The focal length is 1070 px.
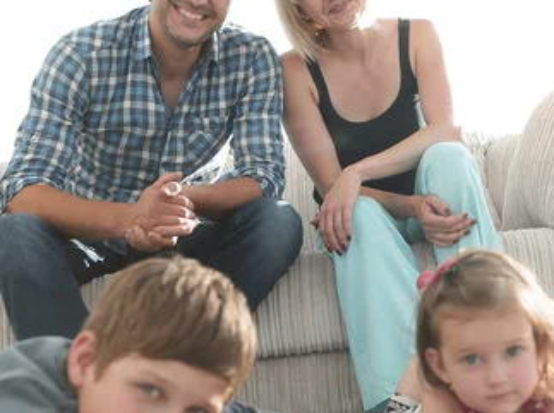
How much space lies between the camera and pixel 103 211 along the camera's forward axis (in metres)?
1.79

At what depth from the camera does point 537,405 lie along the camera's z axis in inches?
55.5

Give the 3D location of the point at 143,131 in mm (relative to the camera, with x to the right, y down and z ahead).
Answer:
(-256, -144, 2040)

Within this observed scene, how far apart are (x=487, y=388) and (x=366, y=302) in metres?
0.52

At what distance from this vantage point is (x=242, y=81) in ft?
6.88

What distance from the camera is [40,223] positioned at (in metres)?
1.78

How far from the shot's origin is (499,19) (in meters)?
4.66

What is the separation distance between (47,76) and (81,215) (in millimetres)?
329

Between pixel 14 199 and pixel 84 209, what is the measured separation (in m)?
0.15

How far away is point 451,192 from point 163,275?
3.01 feet

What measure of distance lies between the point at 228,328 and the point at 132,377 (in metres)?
0.11

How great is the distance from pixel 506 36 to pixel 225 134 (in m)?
2.83

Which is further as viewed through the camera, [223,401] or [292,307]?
[292,307]

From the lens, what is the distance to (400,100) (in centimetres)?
221

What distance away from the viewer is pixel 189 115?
6.80ft

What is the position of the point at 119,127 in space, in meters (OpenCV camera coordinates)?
(-0.30, -0.15, 2.04)

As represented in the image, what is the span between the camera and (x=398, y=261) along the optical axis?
1.85 meters

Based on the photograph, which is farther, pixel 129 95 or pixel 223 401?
pixel 129 95

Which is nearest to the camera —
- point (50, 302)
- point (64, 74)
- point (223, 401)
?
point (223, 401)

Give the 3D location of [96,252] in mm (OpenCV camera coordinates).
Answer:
(-325, 83, 1914)

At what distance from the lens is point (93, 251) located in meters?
1.91

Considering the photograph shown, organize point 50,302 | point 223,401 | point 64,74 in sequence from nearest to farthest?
point 223,401 → point 50,302 → point 64,74

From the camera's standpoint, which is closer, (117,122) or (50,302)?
(50,302)
